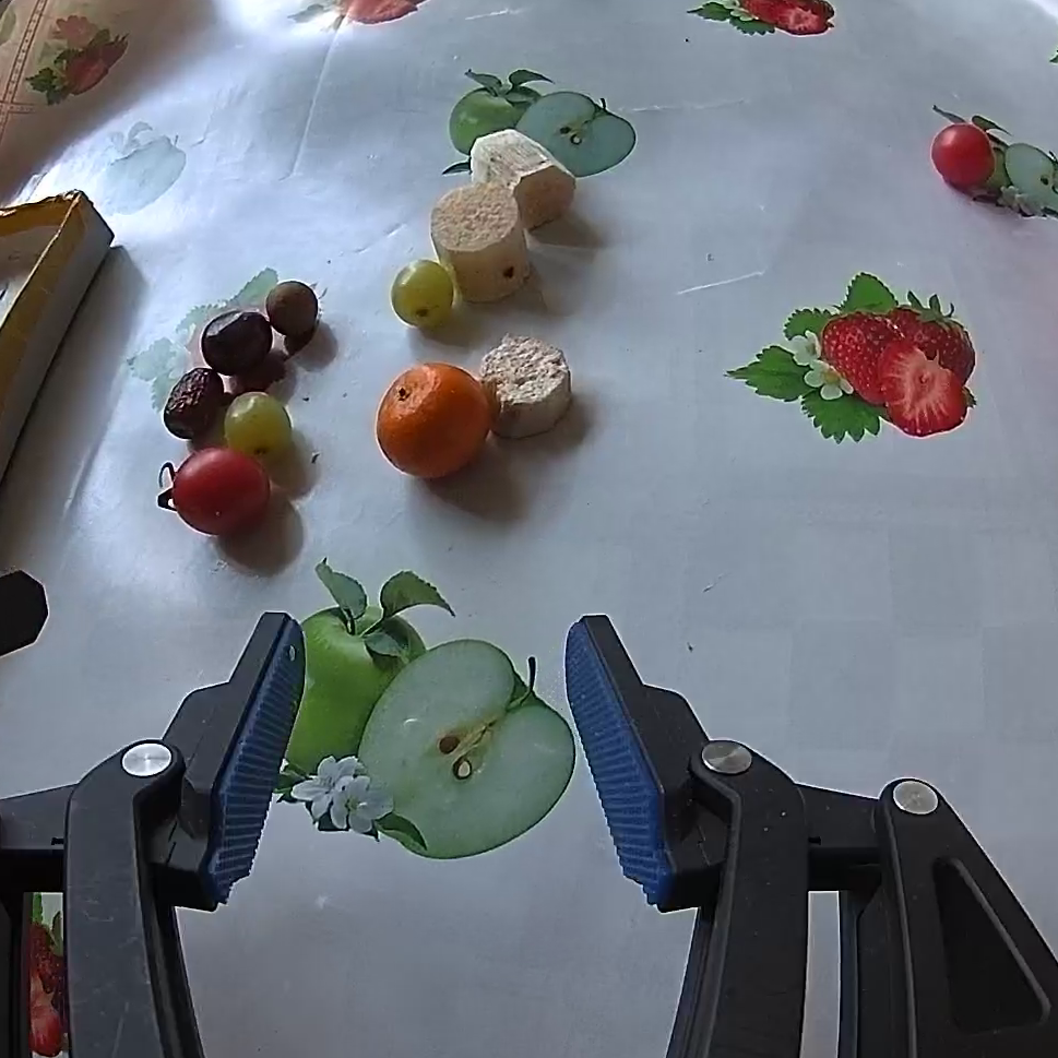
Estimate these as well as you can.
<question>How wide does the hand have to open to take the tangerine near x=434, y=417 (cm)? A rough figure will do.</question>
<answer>3 cm.</answer>
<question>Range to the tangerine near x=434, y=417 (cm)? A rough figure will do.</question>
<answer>20 cm.</answer>
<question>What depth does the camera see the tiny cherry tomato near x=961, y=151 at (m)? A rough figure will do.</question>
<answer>0.21 m.</answer>
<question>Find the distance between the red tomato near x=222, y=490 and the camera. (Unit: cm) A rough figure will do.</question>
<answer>21 cm.</answer>
